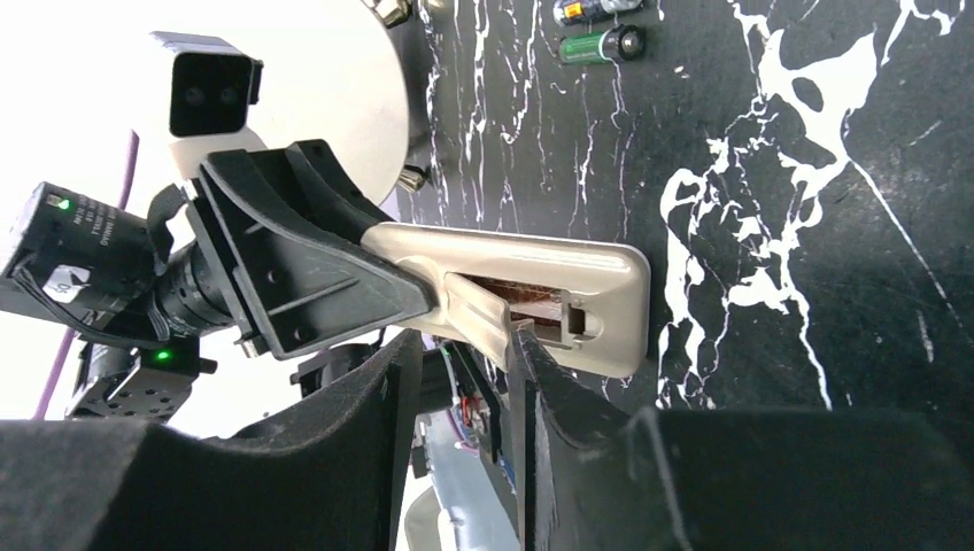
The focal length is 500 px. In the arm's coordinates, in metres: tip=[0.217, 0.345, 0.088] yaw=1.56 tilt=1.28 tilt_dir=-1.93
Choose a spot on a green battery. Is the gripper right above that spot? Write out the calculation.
Green battery: pixel (617, 45)
Spot straight below the gripper: (640, 303)
Error right in the picture ~ -0.034 m
Error up in the picture ~ 0.076 m
Picture right, in the arm's axes = (cos(yaw), sin(yaw)) = (cos(1.56), sin(1.56)) = (0.011, 1.000)
Picture up, in the arm's axes = (-sin(yaw), cos(yaw)) = (-1.000, 0.011)
Move = error right * picture right + error up * picture up = -0.034 * (0.011, 1.000) + 0.076 * (-1.000, 0.011) = (-0.076, -0.033) m
Goal = tip + move = (0.217, 0.345) + (-0.076, -0.033) = (0.141, 0.312) m
Length of the move = sqrt((-0.076)**2 + (-0.033)**2) = 0.083 m
Lined up (within 0.02 m)? 0.083 >= 0.02, so no
